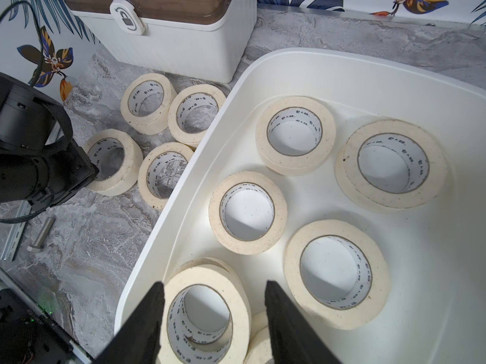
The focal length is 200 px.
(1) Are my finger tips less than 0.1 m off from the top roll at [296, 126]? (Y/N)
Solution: N.
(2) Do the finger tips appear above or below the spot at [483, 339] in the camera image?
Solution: Above.
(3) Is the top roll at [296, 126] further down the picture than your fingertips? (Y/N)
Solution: N.
